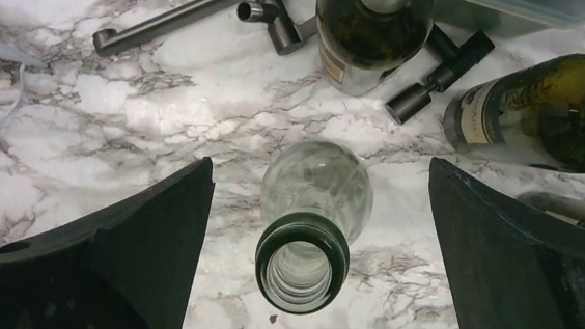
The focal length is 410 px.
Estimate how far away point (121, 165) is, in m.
0.423
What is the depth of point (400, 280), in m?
0.422
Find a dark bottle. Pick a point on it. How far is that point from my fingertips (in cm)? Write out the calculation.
Where the fingertips would meet: at (319, 168), depth ≈ 14.9 cm
Dark bottle: at (575, 112), depth ≈ 22.7 cm
Ahead = object depth - fingertip depth = 22.7 - 14.9 = 7.8 cm
Right of the fingertips ≈ 14.1 cm
Down from the fingertips ≈ -2.1 cm
Total distance = √(ahead² + right² + down²) = √(7.8² + 14.1² + (-2.1)²) = 16.2 cm
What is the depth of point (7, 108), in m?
0.425
